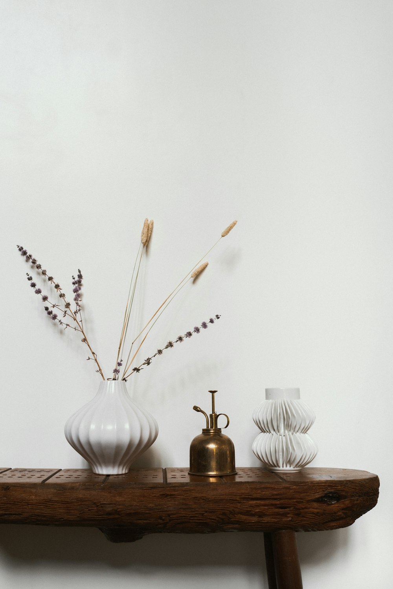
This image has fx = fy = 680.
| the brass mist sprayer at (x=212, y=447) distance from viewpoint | 1035 millimetres |
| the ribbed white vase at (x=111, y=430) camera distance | 1005 millimetres |
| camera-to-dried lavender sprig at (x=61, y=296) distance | 1140 millimetres |
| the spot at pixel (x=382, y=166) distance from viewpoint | 1234 millimetres |
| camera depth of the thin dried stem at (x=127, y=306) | 1178 millimetres |
